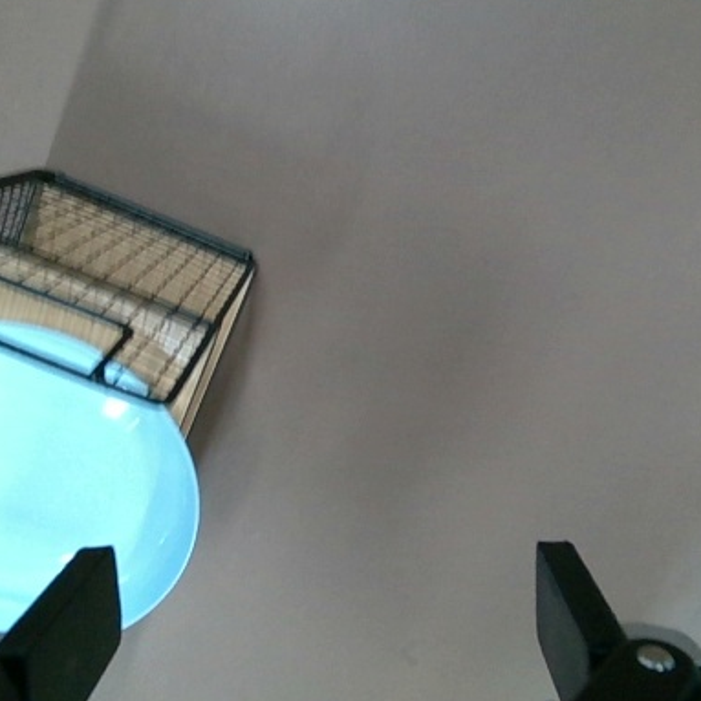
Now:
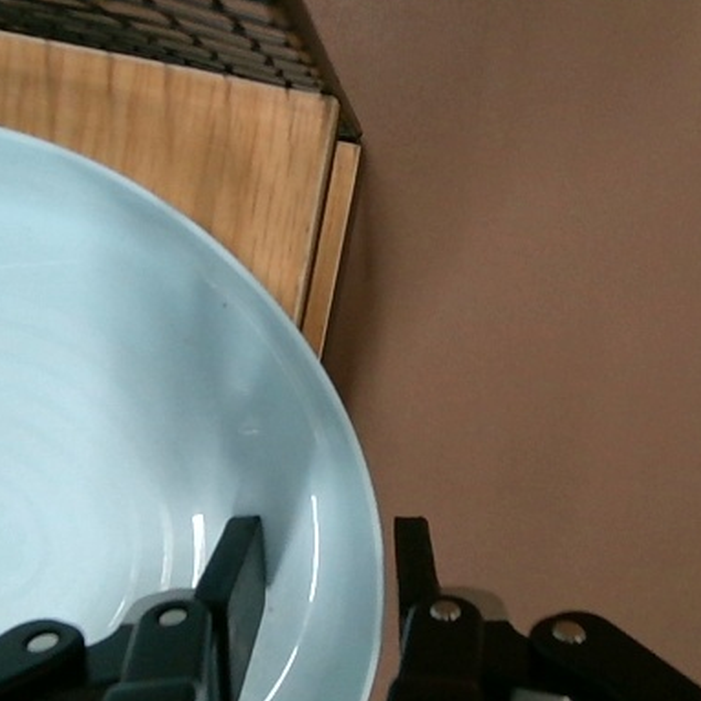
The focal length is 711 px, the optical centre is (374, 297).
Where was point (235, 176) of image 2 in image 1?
[161, 361]
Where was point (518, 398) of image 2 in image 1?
[318, 422]
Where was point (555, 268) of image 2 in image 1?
[353, 355]
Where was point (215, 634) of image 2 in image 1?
on the gripper
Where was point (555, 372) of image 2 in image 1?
[342, 412]
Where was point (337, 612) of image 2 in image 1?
[173, 534]
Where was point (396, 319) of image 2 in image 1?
[255, 364]
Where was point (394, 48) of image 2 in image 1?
[282, 213]
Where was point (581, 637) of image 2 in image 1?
on the gripper
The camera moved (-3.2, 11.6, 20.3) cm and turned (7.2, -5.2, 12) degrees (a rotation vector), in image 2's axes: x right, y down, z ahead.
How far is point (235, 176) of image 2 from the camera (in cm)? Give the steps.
Same point in image 1: (161, 361)
Lens distortion: small
Corrected for the turn = (161, 361) rotated by (-7.2, 5.2, -12) degrees = (252, 486)
Disparity in y = 486 - 176 = 310 px
Pixels from centre = 486 - 297 = 189 px
Depth = (focal length * move down - pixels from centre * move ahead) / disparity = (711 * 11.6 - 189 * 20.3) / 310 = (8247.6 - 3836.7) / 310 = 4410.9 / 310 = 14.2 cm
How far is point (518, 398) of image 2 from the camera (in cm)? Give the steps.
Same point in image 1: (318, 422)
Lens distortion: small
Corrected for the turn = (318, 422) rotated by (-7.2, 5.2, -12) degrees = (419, 518)
Disparity in y = 518 - 398 = 120 px
Pixels from centre = 518 - 297 = 221 px
Depth = (focal length * move down - pixels from centre * move ahead) / disparity = (711 * 11.6 - 221 * 20.3) / 120 = (8247.6 - 4486.3) / 120 = 3761.3 / 120 = 31.3 cm
